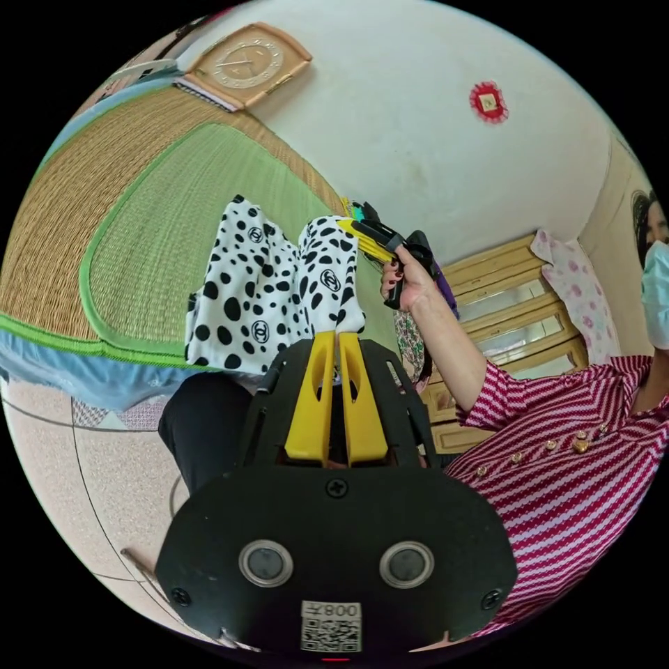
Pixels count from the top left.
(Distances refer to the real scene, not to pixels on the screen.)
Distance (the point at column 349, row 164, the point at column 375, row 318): 38.5 inches
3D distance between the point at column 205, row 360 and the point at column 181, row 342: 1.9 inches
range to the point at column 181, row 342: 9.3 inches
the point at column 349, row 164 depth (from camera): 35.8 inches
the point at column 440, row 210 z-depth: 51.0 inches
